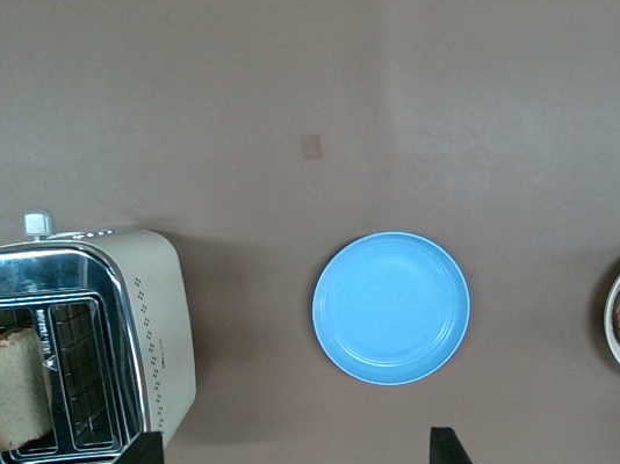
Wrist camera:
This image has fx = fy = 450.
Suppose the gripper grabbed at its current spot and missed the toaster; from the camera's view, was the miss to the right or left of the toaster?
Right.
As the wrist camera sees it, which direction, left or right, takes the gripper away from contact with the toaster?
Right.
